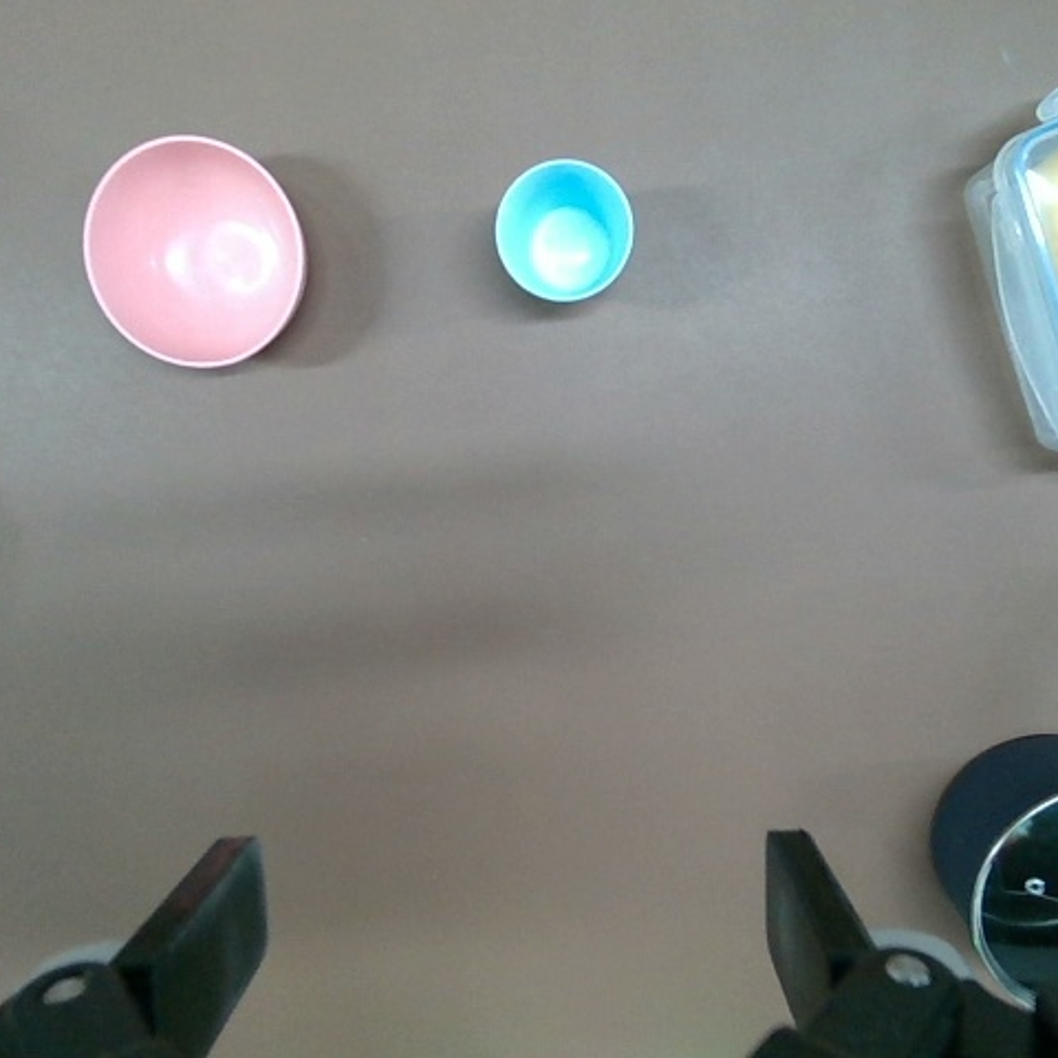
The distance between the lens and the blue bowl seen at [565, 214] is 54.3 centimetres.
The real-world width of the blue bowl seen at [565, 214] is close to 8.2 centimetres.
